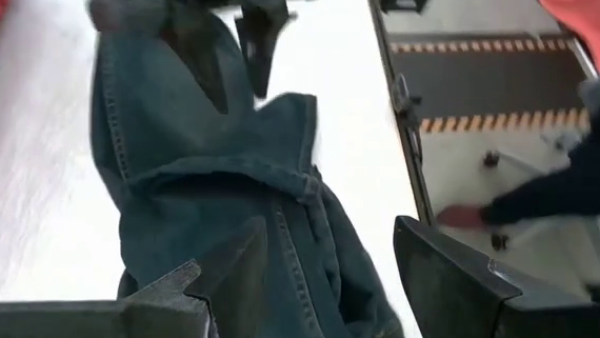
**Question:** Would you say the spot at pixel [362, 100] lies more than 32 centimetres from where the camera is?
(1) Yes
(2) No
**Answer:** 1

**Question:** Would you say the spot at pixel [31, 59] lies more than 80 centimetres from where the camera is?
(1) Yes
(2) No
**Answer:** 2

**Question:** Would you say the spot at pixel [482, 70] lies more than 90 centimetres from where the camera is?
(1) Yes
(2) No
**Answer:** 1

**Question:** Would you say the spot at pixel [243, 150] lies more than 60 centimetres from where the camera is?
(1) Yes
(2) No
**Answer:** 2

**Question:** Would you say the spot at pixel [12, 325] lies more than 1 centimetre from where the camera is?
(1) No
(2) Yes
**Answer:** 2

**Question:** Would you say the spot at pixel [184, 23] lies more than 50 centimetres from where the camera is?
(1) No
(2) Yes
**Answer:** 1

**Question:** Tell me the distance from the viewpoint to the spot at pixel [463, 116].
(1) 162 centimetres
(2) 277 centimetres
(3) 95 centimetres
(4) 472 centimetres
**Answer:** 1

